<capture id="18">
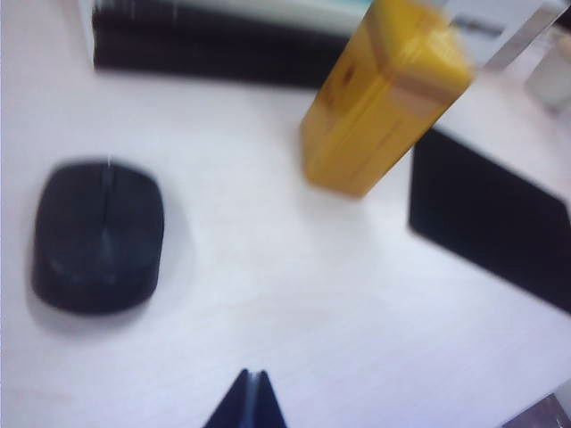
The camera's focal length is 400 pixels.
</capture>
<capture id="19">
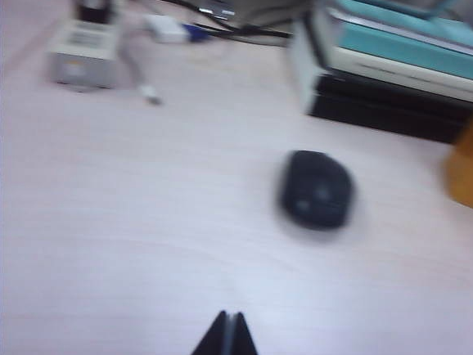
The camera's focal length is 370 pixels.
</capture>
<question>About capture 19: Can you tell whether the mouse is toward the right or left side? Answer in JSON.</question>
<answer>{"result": "right"}</answer>
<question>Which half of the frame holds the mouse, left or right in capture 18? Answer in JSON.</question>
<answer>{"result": "left"}</answer>
